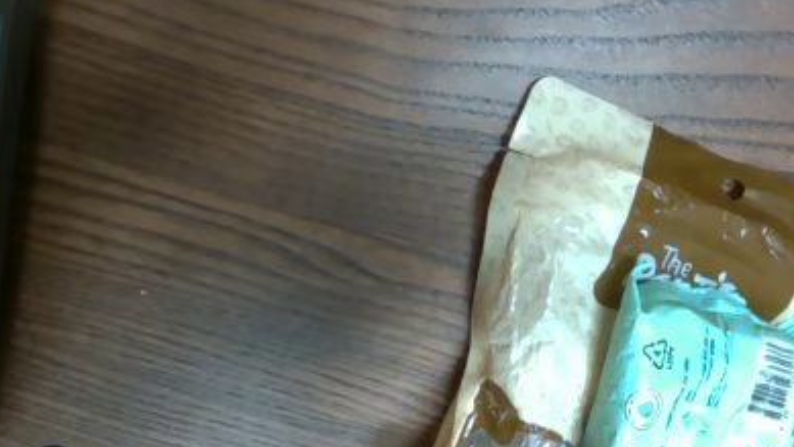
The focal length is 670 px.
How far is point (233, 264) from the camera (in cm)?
23.6
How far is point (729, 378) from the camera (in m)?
0.208
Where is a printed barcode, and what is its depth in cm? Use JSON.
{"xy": [780, 362], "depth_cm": 21.5}
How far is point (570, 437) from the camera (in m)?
0.211
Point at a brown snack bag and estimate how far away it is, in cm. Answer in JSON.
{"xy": [621, 201], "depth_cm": 21.5}
